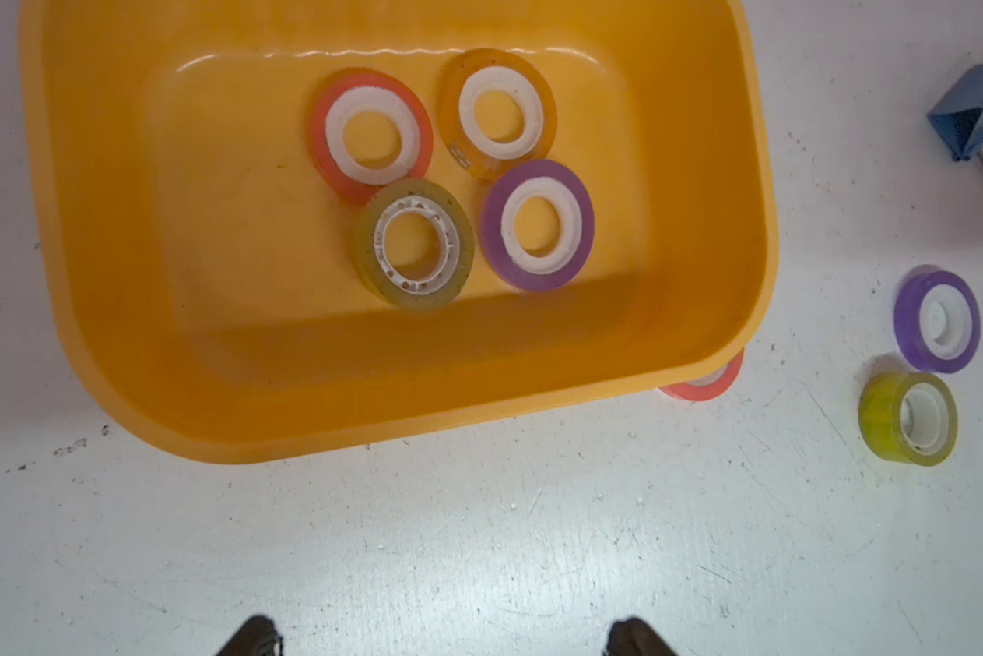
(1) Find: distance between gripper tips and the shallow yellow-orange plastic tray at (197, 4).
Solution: ~8.7 in
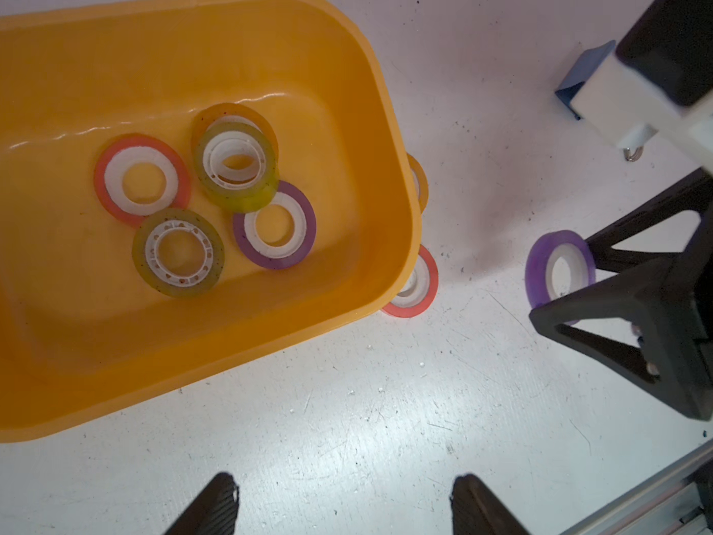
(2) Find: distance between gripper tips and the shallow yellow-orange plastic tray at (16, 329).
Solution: ~8.5 in
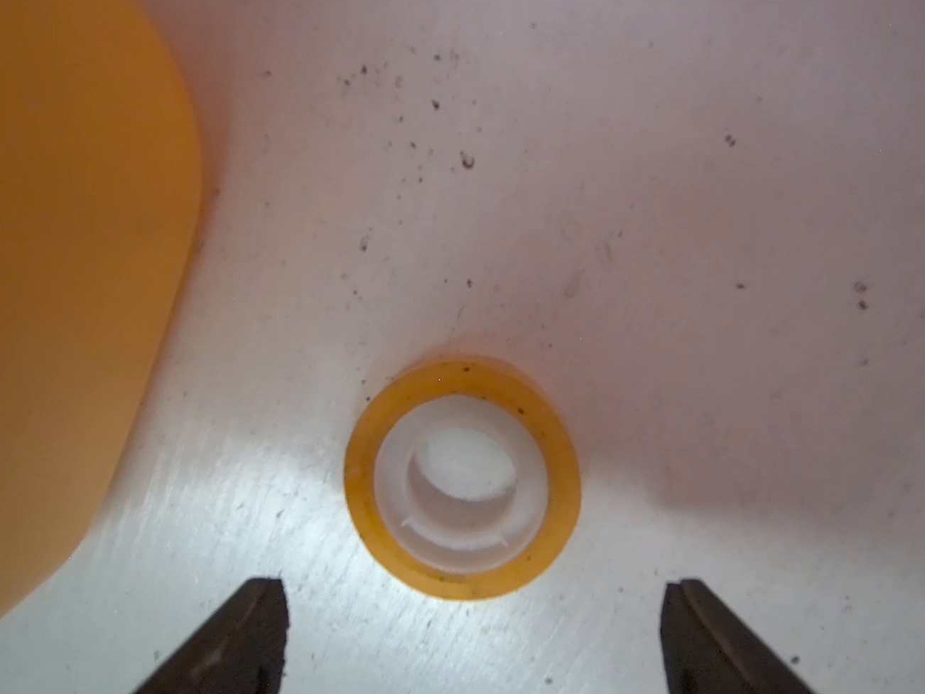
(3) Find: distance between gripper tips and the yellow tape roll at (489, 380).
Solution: ~1.7 in
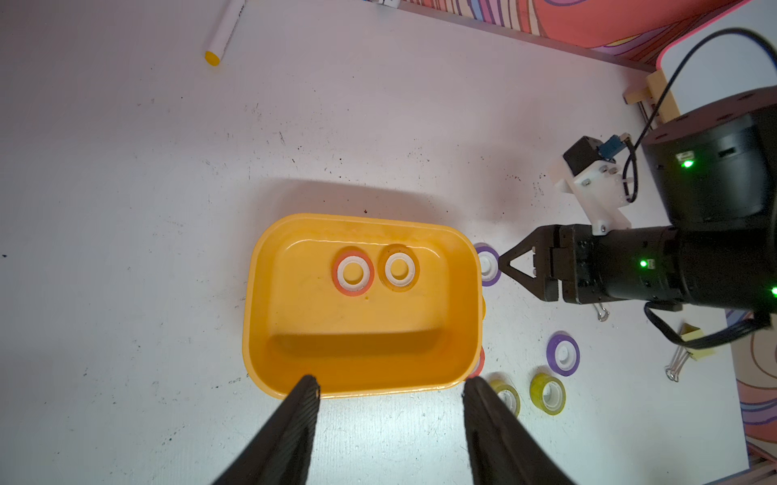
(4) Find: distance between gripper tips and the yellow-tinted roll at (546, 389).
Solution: ~15.2 in
